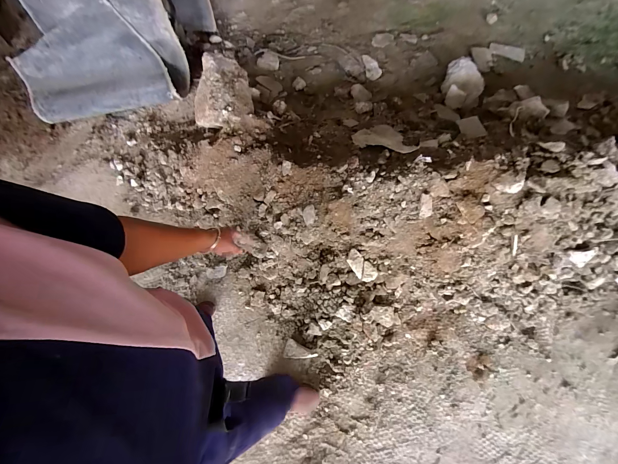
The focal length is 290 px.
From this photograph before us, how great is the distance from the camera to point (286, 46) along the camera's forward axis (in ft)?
6.290

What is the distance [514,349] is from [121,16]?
2412mm

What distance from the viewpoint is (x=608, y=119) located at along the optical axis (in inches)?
66.22

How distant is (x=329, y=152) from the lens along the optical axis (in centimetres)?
138.4

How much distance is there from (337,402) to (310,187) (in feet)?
3.001

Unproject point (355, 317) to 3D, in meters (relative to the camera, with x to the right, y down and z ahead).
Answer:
(0.196, 0.364, 1.230)

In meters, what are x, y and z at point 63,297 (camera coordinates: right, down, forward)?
(-0.175, 0.047, 0.207)

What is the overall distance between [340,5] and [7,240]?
2.521m

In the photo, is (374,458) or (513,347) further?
(513,347)

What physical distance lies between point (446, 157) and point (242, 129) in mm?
968

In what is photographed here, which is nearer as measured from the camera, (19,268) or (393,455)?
(19,268)

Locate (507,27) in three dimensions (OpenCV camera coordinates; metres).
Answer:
(1.404, -1.445, 2.043)

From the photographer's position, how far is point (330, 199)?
1257 mm

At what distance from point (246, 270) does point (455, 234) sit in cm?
94.7

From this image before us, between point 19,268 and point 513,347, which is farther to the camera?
point 513,347

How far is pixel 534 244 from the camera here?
1.218 meters

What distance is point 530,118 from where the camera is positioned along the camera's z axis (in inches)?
59.70

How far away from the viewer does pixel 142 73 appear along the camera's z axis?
161.2cm

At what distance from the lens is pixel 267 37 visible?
1.925 m

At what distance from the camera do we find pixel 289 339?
127.9 centimetres

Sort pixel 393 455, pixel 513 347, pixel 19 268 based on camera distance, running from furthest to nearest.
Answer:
pixel 513 347
pixel 393 455
pixel 19 268

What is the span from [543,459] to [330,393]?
2.836ft

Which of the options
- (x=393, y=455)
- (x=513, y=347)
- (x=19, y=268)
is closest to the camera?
(x=19, y=268)
